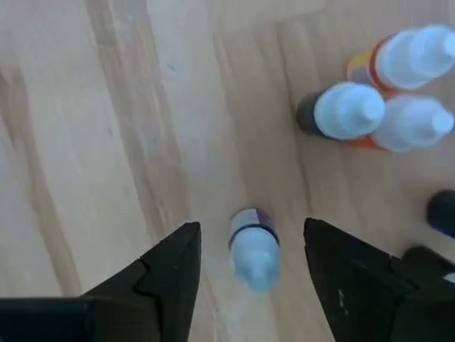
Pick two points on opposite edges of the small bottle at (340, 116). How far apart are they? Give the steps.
Physical size ~ 1.7 cm
Edge pixels: (340, 84), (340, 139)
Size in the image = 139 - 84 = 55 px
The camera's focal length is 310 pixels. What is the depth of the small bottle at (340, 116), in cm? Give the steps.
Depth = focal length * physical size / size in the image = 310 * 1.7 / 55 = 9.6 cm
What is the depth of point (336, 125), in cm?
9.3
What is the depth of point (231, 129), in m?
0.128
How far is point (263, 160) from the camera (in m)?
0.130
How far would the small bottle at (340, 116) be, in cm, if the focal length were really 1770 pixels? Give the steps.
Depth = focal length * physical size / size in the image = 1770 * 1.7 / 55 = 54.7 cm
